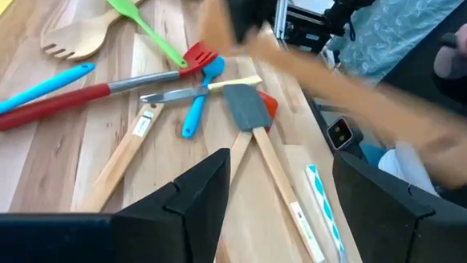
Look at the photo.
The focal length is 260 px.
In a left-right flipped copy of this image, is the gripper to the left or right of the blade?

Left.

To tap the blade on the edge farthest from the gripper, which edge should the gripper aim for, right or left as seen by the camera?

Left.

